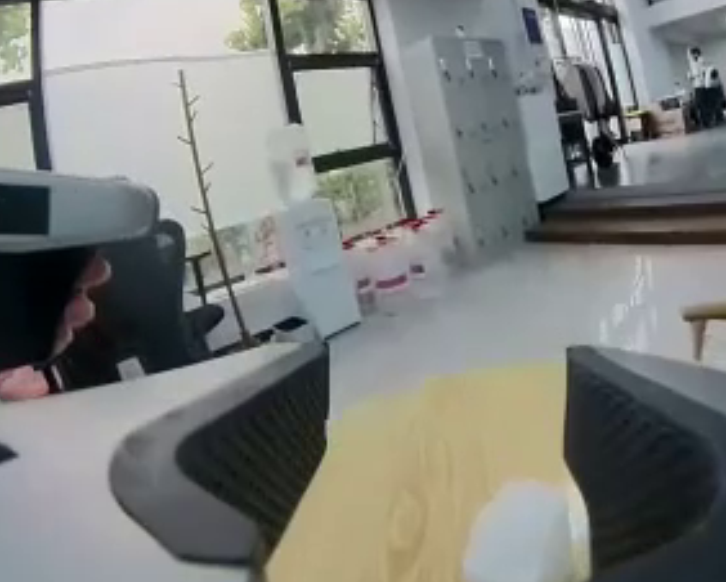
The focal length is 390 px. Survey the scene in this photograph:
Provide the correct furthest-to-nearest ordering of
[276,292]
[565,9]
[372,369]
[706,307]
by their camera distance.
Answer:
[565,9], [276,292], [372,369], [706,307]

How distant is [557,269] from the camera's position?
8.259 ft

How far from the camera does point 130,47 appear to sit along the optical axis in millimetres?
2200

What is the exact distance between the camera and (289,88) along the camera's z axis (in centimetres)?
271.9

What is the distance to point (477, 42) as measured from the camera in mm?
2631

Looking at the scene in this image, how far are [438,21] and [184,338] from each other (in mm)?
3329

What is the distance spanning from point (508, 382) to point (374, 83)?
10.710 feet

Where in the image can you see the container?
[526,552]

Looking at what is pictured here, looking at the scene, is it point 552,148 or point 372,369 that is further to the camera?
point 552,148

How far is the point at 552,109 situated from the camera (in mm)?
3140

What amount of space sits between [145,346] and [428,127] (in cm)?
249.3

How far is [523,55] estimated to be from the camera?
3348mm

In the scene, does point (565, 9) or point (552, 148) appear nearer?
point (552, 148)

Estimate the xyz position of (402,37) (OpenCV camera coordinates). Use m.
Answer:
(0.283, -2.127, 2.802)

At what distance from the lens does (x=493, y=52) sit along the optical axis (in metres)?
2.716

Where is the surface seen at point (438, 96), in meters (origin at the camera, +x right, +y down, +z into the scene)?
(0.547, -1.437, 2.603)

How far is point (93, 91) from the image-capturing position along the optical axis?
7.112ft

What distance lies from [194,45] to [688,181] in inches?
164.25
